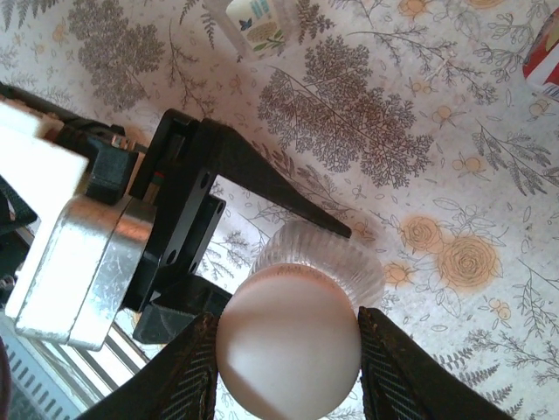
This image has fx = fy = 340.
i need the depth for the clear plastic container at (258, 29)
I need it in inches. 9.8 inches
